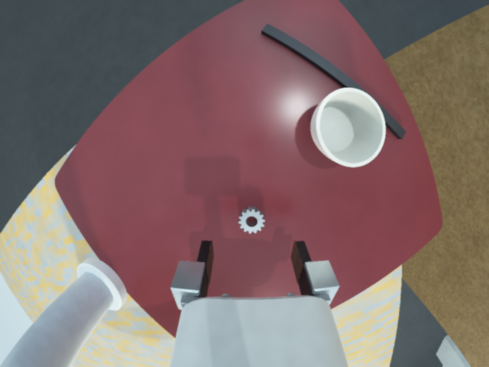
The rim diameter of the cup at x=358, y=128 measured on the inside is 5.5 cm.
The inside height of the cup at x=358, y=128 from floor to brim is 4.2 cm.
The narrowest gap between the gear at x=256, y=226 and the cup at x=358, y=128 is 7.7 cm.
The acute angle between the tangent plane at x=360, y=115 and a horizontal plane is 79 degrees.
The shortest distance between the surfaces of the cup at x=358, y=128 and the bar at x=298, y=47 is 1.5 cm.
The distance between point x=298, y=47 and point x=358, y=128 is 9.4 cm.
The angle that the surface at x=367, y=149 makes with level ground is 84 degrees.
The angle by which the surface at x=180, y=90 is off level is 0 degrees.
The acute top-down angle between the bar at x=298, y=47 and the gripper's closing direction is 32 degrees.
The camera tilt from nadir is 13 degrees.
